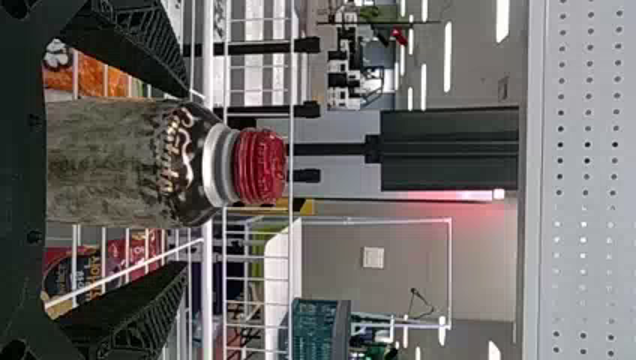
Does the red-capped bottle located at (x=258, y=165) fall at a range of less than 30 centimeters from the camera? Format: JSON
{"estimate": true}
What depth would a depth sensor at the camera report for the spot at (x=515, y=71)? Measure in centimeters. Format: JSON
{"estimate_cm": 341.2}
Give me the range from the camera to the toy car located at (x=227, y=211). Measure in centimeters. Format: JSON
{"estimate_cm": null}
